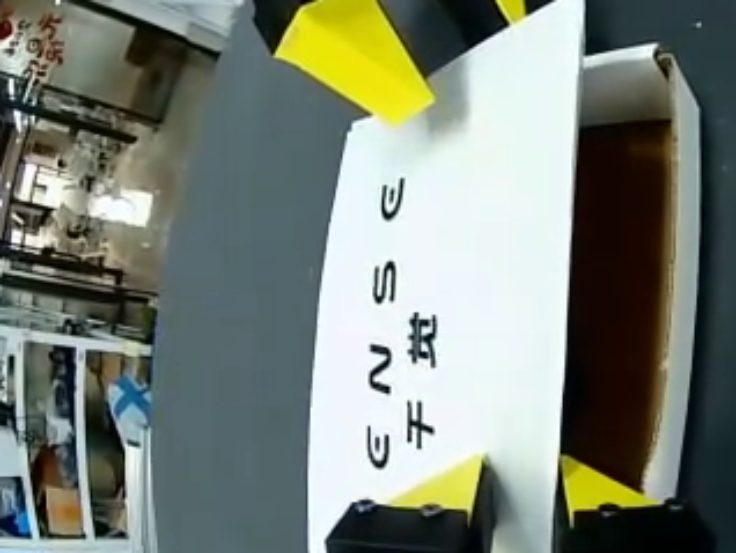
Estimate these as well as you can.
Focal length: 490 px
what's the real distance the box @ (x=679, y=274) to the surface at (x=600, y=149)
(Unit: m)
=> 0.051 metres
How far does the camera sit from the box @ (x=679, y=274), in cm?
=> 11.3 centimetres
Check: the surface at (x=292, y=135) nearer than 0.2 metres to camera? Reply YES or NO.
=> NO
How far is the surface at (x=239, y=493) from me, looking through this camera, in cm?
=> 34.4 centimetres
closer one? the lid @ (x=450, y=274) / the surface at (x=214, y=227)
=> The lid @ (x=450, y=274)
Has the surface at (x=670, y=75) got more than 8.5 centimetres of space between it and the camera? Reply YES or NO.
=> YES
